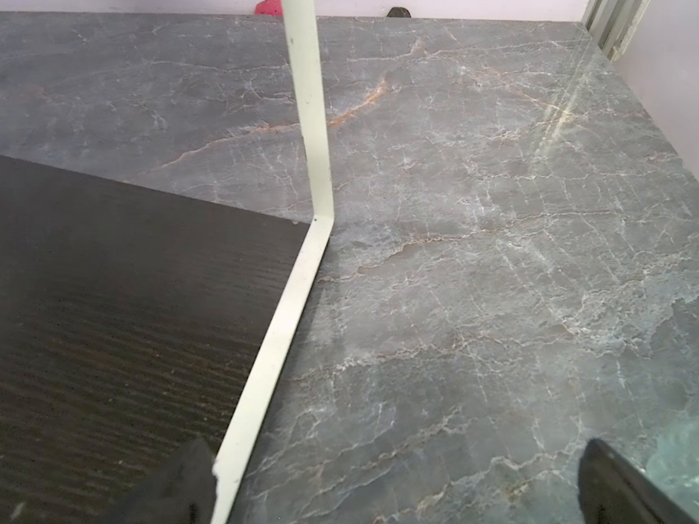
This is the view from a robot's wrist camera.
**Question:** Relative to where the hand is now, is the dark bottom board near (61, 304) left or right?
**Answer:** The answer is left.

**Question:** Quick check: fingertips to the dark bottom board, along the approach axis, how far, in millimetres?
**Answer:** Still 88 millimetres.

